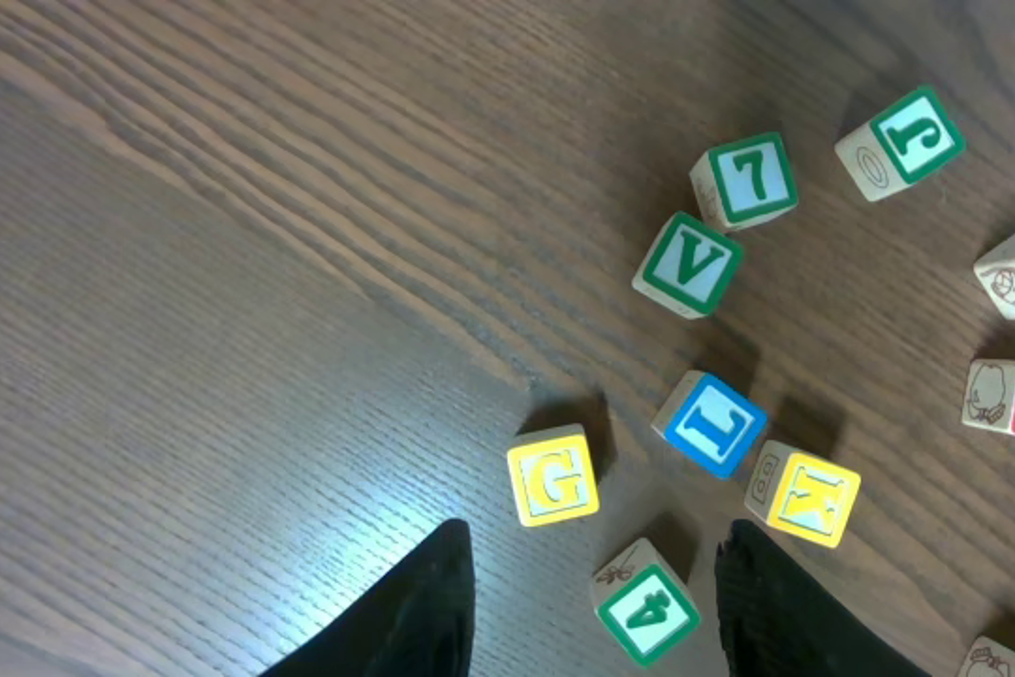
Distance, the yellow block near <818, 488> to the blue block near <718, 422>?
1.8in
Quick one: depth of the yellow block near <818, 488>?
9.1in
How wide is the blue block near <718, 422>, so I know how far to open the claw?
1.2in
How about the yellow block near <818, 488>, does it exceed 0.7in across? Answer yes or no.
Yes
Depth estimate for the blue block near <718, 422>, please.
9.0in
